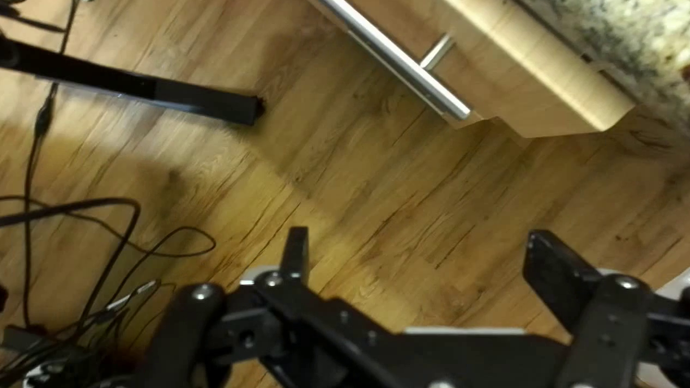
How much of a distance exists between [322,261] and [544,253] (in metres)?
0.922

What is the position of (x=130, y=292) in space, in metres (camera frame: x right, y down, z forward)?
(-0.605, 0.279, 1.130)

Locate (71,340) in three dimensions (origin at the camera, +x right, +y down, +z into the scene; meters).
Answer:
(-0.764, 0.410, 1.118)

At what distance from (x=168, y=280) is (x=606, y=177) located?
1151 mm

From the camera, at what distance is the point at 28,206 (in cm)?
113.5

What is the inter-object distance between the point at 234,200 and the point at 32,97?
62.6 cm

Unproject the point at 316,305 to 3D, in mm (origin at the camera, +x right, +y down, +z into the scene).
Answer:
(-7, 27, 97)

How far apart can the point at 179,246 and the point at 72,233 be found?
319 mm

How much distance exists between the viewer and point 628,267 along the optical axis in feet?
3.123

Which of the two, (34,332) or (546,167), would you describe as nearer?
(546,167)

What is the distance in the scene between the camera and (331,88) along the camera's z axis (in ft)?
3.243

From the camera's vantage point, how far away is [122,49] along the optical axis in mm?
1046

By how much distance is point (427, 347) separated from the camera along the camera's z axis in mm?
89

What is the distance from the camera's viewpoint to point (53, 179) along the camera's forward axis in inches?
44.03

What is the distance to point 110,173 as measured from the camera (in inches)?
43.05

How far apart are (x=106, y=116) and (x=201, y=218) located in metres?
0.374

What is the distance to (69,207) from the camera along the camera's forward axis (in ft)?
3.631

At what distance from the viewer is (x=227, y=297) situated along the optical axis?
0.372ft

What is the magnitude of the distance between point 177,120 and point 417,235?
68.9 centimetres
